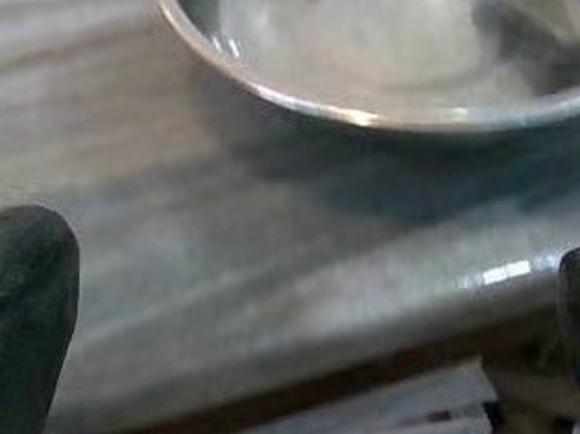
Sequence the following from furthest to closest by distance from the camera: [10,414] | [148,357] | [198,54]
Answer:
[198,54] → [148,357] → [10,414]

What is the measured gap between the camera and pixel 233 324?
0.182m

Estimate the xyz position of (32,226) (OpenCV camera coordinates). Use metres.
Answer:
(-0.031, 0.001, 0.089)

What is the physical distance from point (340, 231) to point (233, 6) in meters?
0.104

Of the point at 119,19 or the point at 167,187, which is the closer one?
the point at 167,187

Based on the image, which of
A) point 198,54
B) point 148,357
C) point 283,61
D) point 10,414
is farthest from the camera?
point 283,61

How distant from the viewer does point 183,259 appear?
197mm

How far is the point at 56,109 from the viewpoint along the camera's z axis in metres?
0.246

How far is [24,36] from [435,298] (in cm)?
18.7

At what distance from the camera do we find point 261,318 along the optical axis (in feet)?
0.605

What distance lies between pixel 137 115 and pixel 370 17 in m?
0.094

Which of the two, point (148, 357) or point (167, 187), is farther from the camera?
point (167, 187)

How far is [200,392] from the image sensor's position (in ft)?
0.565

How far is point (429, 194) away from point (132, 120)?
98 mm

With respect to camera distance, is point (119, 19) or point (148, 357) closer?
point (148, 357)

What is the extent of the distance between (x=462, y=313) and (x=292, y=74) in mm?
104

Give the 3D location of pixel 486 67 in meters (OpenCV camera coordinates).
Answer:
(0.068, -0.052, 0.263)

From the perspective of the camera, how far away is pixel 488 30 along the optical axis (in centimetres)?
27.3

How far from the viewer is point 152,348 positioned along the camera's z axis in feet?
0.574

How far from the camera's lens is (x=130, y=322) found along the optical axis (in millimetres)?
180

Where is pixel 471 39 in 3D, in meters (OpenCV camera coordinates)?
(0.065, -0.064, 0.272)

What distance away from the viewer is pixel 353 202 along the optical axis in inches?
8.63
